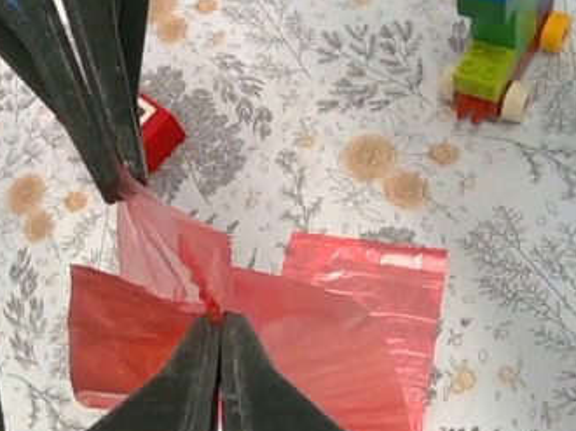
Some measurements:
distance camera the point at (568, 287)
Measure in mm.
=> Its depth is about 449 mm.
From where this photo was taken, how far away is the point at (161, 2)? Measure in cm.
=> Looks like 65.9 cm.
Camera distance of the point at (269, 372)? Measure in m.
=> Its depth is about 0.108 m.
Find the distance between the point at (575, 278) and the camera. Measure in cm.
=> It's roughly 45.0 cm from the lens.
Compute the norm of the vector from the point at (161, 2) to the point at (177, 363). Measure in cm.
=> Best guess: 60.3 cm.
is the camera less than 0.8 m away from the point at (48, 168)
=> yes
